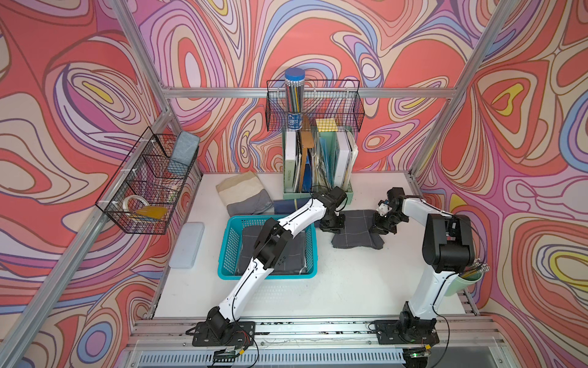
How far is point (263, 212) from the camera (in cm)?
106.2
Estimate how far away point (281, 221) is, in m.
0.652
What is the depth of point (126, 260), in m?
0.747
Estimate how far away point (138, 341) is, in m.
0.742
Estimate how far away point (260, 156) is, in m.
1.187
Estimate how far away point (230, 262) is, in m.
0.860
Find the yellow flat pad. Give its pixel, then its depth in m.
(156, 212), 0.686 m
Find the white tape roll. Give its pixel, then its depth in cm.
(125, 204), 66.9 cm
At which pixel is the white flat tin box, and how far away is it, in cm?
(184, 254), 91.3 cm
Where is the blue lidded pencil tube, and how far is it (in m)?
(294, 97), 0.766 m
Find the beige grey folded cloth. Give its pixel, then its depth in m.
(245, 193), 1.123 m
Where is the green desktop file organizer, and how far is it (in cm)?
(317, 159), 95.6 cm
